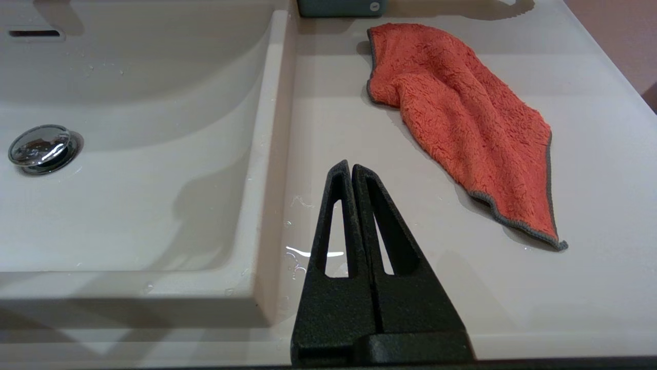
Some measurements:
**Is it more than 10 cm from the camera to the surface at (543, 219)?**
yes

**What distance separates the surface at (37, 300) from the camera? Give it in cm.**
roughly 18.8 cm

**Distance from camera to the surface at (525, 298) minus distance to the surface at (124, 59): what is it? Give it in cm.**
roughly -16.3 cm

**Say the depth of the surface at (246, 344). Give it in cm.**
roughly 21.9 cm

